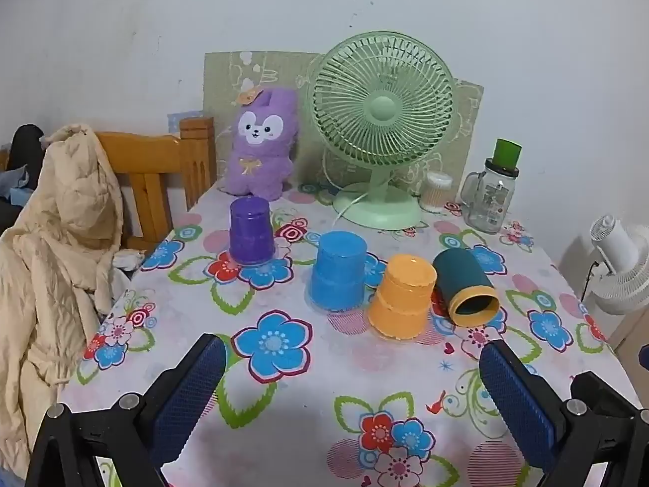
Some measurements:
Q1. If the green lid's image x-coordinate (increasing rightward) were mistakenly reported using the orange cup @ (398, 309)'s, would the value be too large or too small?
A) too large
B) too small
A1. B) too small

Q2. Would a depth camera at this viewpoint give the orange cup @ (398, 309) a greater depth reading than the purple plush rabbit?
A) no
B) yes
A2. A) no

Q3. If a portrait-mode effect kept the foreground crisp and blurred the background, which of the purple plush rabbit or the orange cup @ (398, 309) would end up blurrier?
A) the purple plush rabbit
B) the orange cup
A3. A) the purple plush rabbit

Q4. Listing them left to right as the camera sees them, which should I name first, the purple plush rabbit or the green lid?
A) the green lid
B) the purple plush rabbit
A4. B) the purple plush rabbit

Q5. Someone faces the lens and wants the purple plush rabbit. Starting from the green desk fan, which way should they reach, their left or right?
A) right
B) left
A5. A) right

